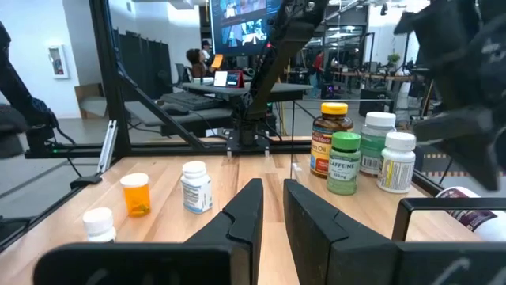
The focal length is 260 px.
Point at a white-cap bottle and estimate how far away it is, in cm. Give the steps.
Pixel: (398, 154)
Edges: (393, 192), (402, 132)
Span in the image = sqrt((402 - 393)**2 + (192 - 132)**2) = 61 px
Actual span ~ 10.0 cm
Distance = focal length * actual span / span in the image = 260 * 10.0 / 61 = 42.6 cm
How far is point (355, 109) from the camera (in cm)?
495.2
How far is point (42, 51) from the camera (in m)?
4.16
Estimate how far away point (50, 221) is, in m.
0.45
